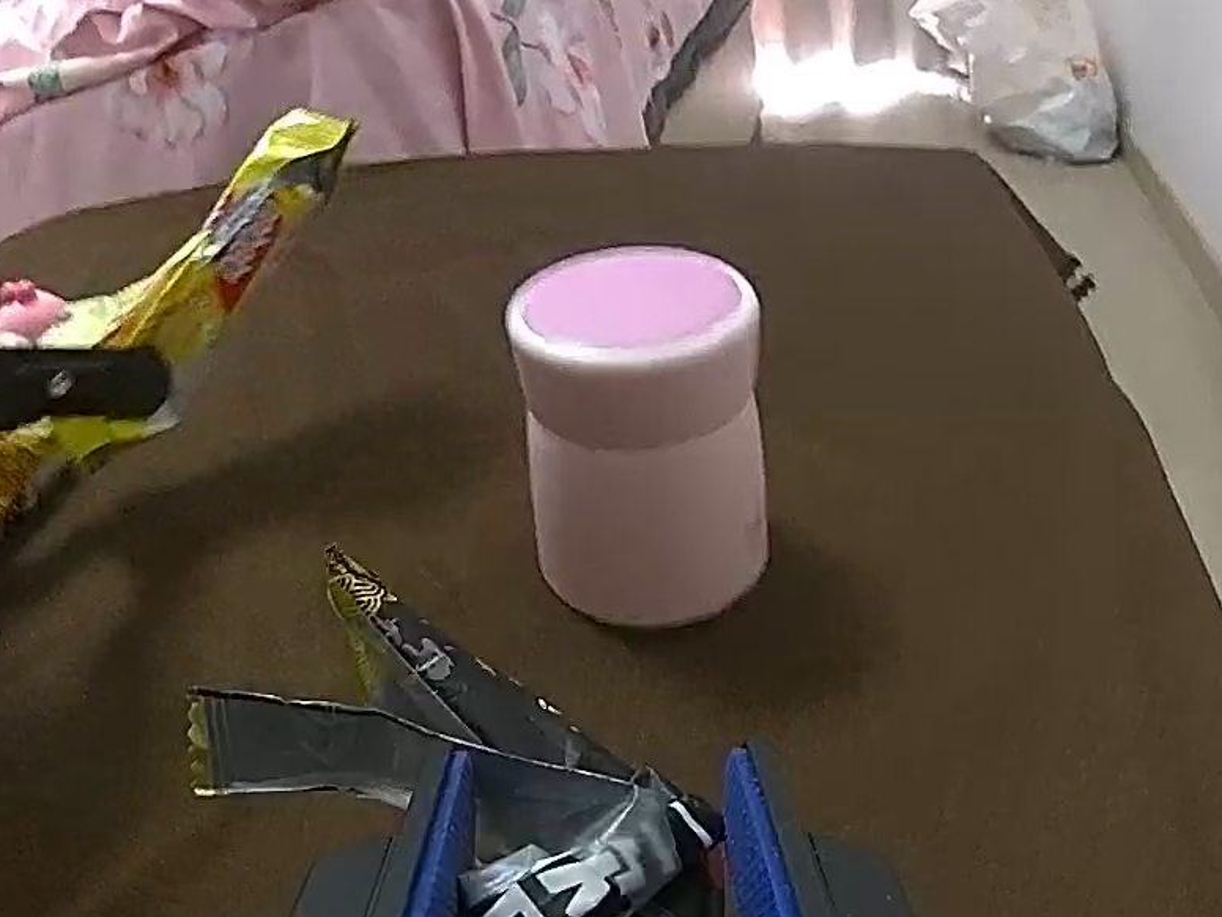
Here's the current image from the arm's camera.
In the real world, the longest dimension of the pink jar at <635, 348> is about 8.0 centimetres.
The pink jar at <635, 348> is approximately 4.6 centimetres in width.
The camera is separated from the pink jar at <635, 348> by 17.1 centimetres.
